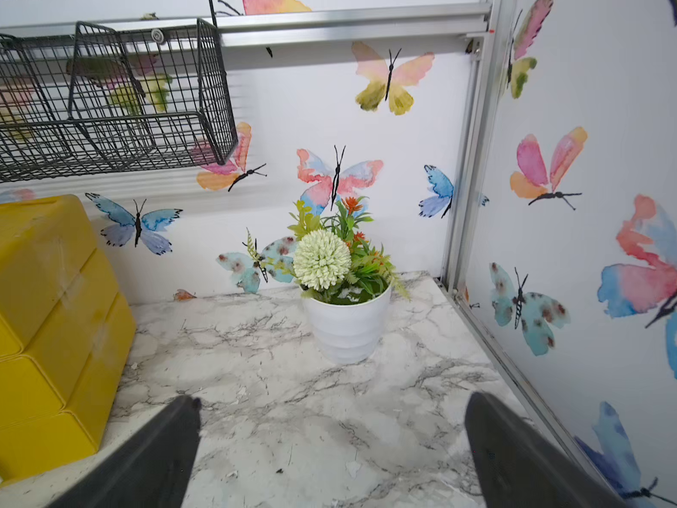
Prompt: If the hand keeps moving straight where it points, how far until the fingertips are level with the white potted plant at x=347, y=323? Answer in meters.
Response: 0.214

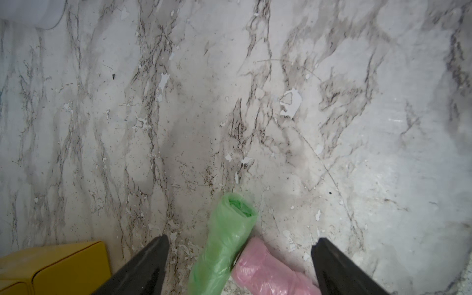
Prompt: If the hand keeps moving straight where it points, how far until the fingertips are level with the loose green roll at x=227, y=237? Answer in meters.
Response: 0.038

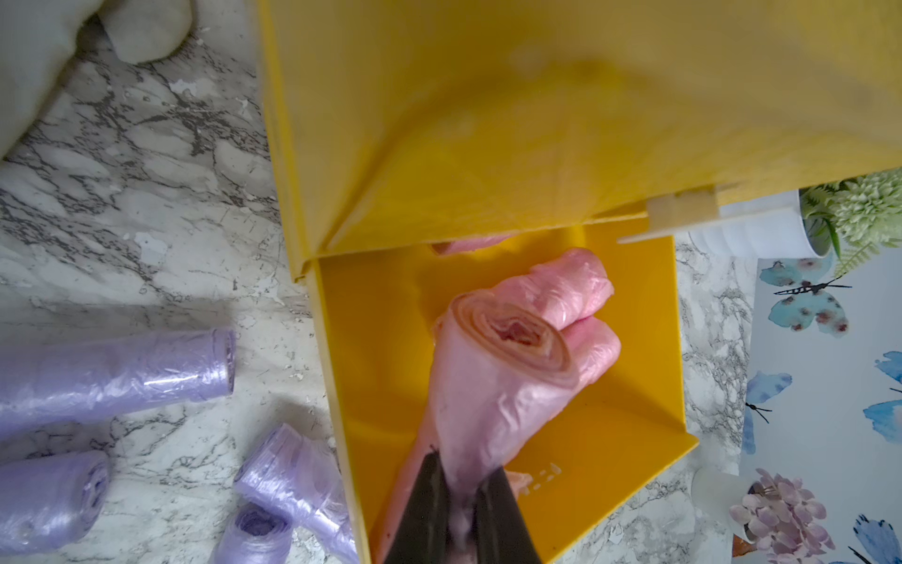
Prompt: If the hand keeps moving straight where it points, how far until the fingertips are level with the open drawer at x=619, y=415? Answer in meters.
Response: 0.079

